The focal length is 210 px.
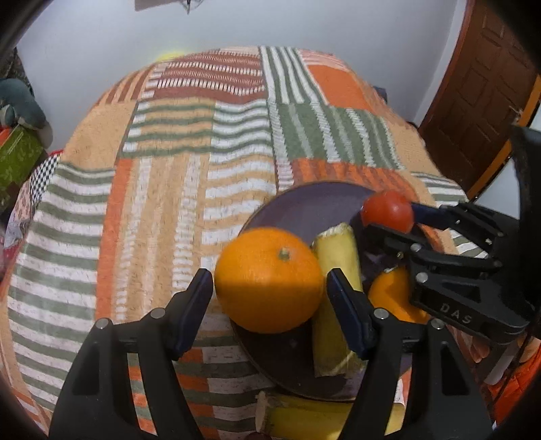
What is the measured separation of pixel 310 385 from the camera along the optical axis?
0.358 ft

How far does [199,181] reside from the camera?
0.200 m

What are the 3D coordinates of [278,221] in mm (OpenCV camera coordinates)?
(6, 3, 171)

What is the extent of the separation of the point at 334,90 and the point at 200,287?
38.6 cm

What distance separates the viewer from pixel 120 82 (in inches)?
8.88

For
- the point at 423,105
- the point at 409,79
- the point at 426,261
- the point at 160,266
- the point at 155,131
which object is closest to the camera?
the point at 426,261

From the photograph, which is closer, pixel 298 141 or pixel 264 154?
pixel 264 154

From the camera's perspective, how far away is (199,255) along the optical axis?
16.1cm

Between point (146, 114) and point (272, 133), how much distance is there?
0.575 feet

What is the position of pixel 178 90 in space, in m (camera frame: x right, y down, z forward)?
(-0.136, -0.187, 0.239)

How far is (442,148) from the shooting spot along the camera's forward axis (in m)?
1.355

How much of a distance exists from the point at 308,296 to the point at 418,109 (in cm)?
227.2

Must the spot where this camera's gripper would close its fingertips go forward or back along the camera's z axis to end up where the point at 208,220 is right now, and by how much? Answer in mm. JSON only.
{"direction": "forward", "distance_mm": 50}

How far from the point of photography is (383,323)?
6.4 centimetres

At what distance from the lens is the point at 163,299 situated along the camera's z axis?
139 mm

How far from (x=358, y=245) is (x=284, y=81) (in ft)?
0.993

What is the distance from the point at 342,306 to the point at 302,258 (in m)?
0.037

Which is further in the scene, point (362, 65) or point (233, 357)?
point (362, 65)

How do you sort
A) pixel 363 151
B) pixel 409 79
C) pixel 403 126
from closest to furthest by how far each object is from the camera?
1. pixel 363 151
2. pixel 403 126
3. pixel 409 79

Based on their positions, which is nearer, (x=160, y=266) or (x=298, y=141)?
(x=160, y=266)

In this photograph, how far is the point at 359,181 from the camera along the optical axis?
0.231 m

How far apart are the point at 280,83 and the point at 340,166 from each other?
0.193 meters

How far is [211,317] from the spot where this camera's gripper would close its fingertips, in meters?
0.056

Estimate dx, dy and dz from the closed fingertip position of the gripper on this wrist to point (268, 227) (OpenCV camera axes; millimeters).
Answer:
(-2, -28, 36)

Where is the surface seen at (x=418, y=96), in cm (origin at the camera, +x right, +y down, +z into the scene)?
(136.6, -112.9, 130.6)

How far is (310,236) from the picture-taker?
0.565 ft

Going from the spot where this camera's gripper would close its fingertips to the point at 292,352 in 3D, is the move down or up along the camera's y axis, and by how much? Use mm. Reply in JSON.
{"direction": "down", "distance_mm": 59}
